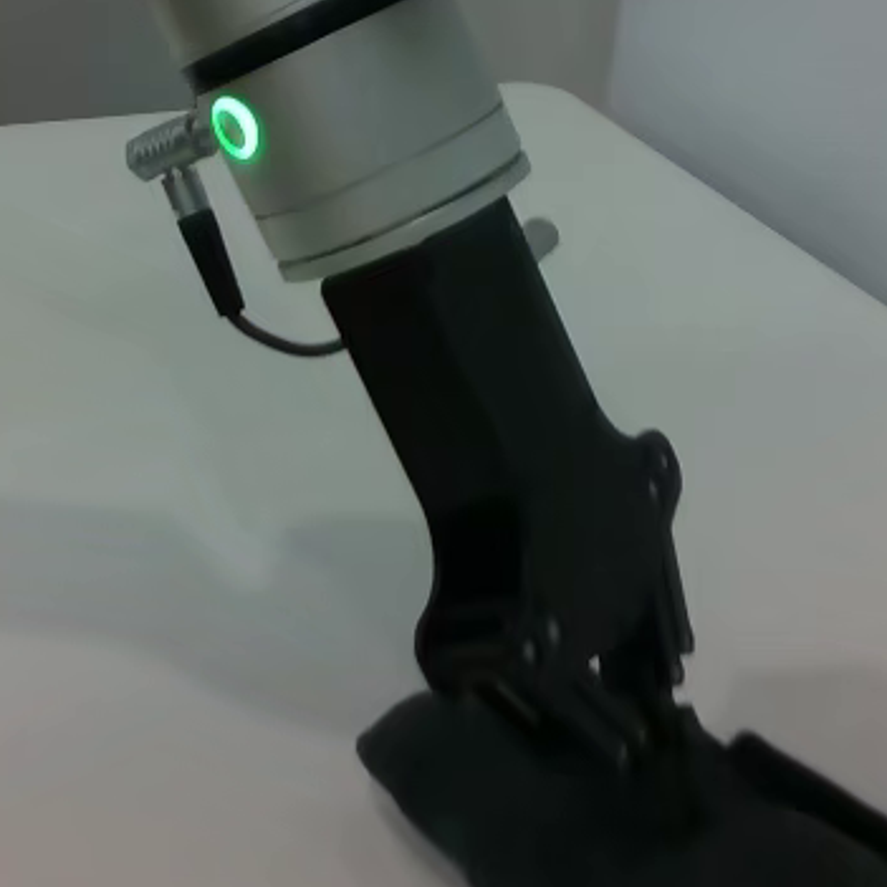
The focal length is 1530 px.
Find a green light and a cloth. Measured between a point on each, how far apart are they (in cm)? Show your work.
Green light: at (238, 130), depth ~ 30.1 cm
Cloth: at (698, 845), depth ~ 31.6 cm
Gap across the image ~ 17.3 cm
Depth gap = 31.6 - 30.1 = 1.5 cm
Total distance = sqrt(gap across the image**2 + depth gap**2) = sqrt(17.3**2 + 1.5**2) = 17.4 cm
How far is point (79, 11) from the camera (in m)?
1.94
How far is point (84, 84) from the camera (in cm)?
198.0
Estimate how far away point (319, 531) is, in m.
0.49
